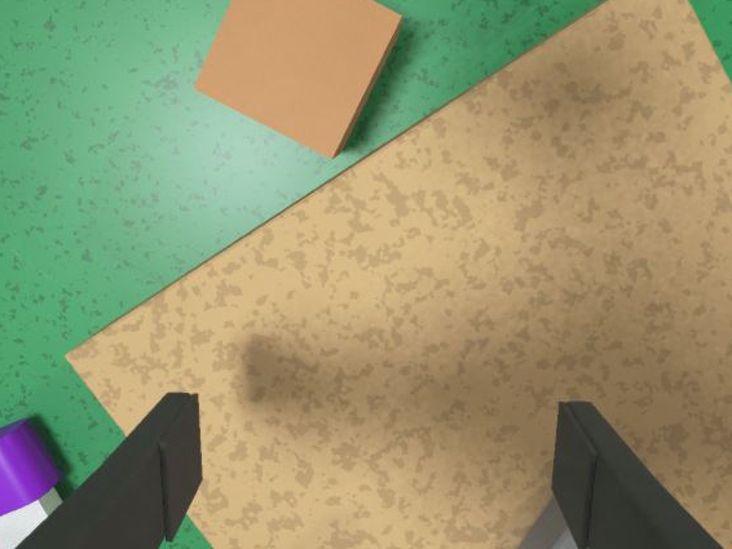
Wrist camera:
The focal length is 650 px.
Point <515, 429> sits 7.3 inches from the camera.
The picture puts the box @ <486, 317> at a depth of 7.0 inches.
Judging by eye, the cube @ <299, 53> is 6.2 inches from the camera.
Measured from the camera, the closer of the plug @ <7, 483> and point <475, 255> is point <475, 255>.
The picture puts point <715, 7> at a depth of 7.4 inches.
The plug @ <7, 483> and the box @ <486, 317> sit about 6.2 inches from each other.
